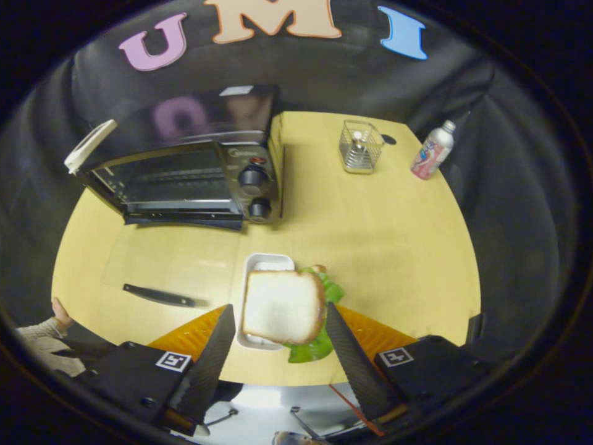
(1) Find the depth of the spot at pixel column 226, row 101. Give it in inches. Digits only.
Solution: 10.0
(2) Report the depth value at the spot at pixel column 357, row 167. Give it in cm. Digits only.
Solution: 43.2
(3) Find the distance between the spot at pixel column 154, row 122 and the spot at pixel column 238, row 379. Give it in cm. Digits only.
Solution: 49.5
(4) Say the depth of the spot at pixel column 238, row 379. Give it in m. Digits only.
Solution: 0.214
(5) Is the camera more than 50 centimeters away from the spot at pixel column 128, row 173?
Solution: No
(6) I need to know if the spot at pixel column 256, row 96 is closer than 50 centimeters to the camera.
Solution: Yes
